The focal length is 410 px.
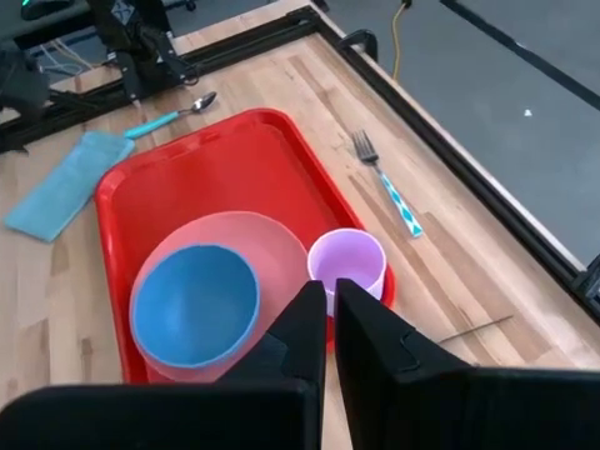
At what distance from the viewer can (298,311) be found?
82mm

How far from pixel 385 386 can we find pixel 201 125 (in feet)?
2.458

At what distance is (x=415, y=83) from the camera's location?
6.881 feet

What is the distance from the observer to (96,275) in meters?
0.585

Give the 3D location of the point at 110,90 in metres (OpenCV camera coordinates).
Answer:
(-0.399, -0.283, 0.836)

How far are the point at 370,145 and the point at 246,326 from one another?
0.359 metres

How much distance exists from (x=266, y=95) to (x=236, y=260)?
0.407 metres

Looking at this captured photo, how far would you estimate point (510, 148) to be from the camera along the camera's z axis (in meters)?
1.768

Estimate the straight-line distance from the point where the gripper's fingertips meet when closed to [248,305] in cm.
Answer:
39.7

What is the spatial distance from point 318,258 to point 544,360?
272 millimetres

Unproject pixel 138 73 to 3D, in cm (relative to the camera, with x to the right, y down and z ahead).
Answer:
(-33.0, -30.9, 81.2)

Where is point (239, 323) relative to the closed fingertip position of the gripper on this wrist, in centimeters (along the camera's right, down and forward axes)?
(-8.1, 10.0, 37.8)

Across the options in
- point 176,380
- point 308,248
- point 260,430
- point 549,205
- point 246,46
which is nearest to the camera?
point 260,430

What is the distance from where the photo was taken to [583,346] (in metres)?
0.452

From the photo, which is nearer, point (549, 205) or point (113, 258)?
point (113, 258)

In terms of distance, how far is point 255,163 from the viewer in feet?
2.213

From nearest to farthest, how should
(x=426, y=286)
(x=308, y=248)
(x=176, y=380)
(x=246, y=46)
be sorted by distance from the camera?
(x=176, y=380)
(x=426, y=286)
(x=308, y=248)
(x=246, y=46)

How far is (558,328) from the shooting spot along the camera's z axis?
0.467 meters

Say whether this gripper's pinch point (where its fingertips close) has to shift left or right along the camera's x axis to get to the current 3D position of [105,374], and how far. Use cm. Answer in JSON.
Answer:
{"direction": "left", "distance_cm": 25.2}

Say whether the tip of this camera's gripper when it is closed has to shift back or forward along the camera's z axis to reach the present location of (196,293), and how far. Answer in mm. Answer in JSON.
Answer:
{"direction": "forward", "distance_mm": 401}

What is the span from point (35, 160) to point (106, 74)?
263 millimetres

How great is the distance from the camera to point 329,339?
88 mm

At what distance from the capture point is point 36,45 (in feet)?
3.251

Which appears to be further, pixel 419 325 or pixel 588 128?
pixel 588 128

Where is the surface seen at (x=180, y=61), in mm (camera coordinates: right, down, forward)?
(-249, -340, 834)

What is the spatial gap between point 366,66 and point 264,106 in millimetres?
210

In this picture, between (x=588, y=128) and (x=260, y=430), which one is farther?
(x=588, y=128)
